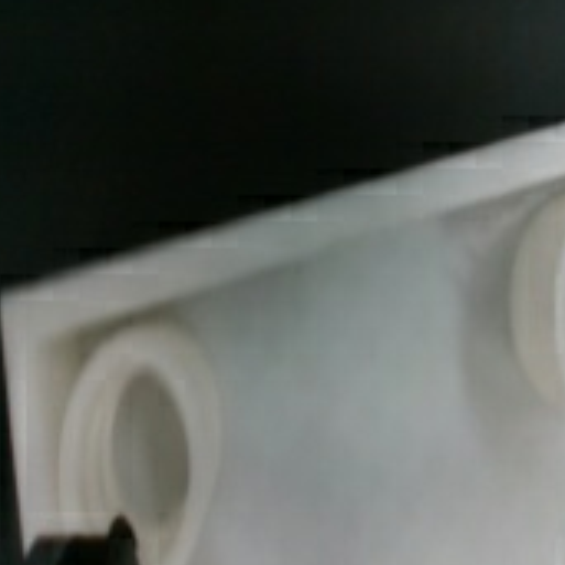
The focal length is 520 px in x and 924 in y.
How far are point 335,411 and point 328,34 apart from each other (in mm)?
60

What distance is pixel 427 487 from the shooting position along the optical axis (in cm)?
14.6

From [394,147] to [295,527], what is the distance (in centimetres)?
6.7

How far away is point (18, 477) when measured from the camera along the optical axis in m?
0.148

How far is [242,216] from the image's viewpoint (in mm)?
147

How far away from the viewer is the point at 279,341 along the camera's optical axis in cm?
14.7

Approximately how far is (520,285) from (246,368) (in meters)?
0.078

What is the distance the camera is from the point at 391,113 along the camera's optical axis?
0.480ft

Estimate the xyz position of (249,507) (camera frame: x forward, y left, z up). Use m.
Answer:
(0.147, 0.009, -0.036)

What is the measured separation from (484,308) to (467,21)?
0.151 feet

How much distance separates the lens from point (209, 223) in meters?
0.148

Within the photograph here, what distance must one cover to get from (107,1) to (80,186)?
29 millimetres

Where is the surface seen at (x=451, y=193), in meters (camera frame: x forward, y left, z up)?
(0.146, -0.048, 0.014)

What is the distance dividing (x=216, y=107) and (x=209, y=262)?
2.4cm

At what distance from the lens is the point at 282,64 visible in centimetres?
14.7

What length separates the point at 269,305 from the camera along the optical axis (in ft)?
0.482

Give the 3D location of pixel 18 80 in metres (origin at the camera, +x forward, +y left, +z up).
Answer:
(0.149, 0.072, 0.031)

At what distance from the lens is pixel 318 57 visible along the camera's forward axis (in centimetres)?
14.7
